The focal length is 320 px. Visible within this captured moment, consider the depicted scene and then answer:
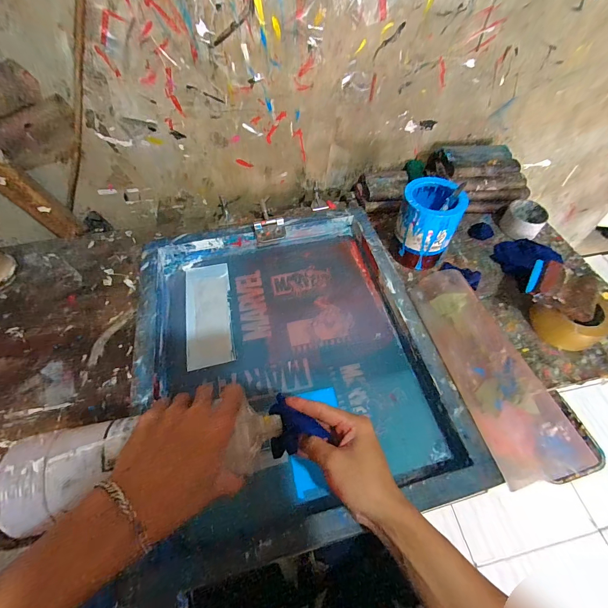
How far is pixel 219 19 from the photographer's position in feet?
1.692

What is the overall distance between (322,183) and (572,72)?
1.878ft

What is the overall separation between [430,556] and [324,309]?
38.8 cm

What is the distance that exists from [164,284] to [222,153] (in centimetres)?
29.7

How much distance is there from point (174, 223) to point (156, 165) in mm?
140

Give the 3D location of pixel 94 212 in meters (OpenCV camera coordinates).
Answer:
(-0.457, -0.199, 0.730)

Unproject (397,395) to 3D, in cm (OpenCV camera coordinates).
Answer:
(14.7, 14.5, 48.8)

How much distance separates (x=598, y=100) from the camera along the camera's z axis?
0.716 m

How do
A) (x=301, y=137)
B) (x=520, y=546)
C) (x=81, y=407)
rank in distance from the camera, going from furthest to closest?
(x=520, y=546) → (x=301, y=137) → (x=81, y=407)

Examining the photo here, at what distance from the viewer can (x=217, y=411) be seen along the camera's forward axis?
290mm

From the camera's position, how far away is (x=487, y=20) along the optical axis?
570 millimetres

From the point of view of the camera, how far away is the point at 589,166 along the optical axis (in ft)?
2.862

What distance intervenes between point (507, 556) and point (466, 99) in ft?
3.951

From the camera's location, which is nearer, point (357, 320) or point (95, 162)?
point (357, 320)

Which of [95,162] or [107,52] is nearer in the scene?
[107,52]

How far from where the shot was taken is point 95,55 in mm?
527

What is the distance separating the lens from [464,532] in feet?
2.929

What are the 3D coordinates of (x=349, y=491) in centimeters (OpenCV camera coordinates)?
(4.2, 17.1, 28.5)

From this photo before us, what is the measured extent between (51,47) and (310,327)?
0.582 meters

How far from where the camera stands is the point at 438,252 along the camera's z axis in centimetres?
60.5

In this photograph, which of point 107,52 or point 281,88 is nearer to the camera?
point 107,52

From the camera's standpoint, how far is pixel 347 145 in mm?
709

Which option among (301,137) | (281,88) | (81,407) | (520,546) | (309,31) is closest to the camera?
(81,407)
